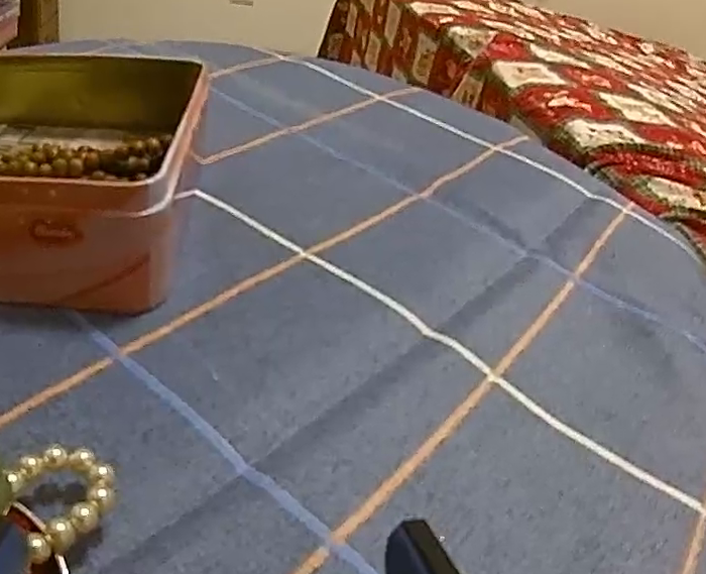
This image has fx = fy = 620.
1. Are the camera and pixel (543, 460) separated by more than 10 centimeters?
Yes
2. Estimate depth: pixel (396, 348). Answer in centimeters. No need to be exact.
21 centimeters
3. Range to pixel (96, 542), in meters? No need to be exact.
0.13 meters
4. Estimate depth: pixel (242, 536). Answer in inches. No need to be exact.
6 inches
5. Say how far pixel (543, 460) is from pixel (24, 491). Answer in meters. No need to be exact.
0.15 meters
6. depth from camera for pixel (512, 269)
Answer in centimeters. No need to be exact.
27 centimeters
